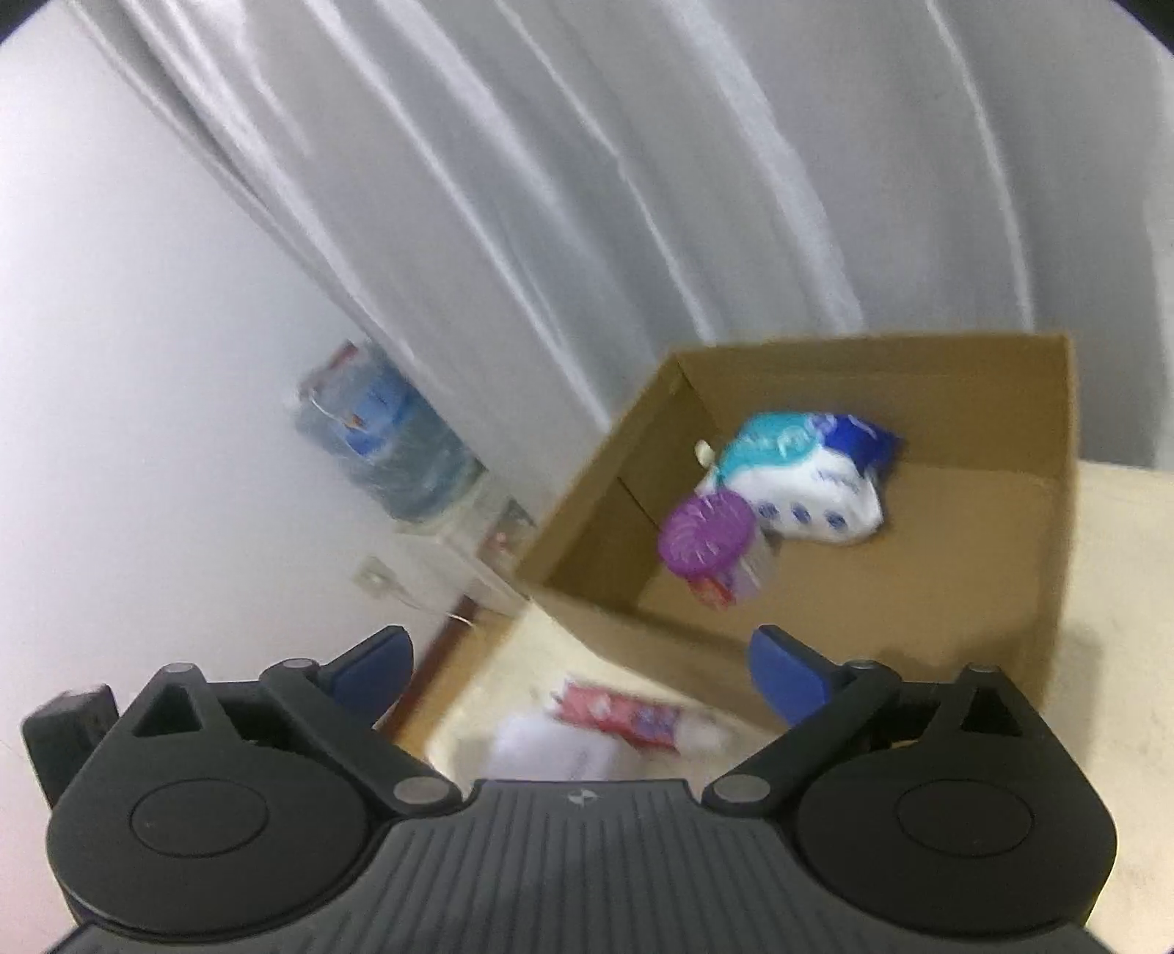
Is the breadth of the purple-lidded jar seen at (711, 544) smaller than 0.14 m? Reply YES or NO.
YES

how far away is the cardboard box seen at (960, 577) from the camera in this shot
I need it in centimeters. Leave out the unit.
25.3

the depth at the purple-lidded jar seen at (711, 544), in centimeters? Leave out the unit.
32.4

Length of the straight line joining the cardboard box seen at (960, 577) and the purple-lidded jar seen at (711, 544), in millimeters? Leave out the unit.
156

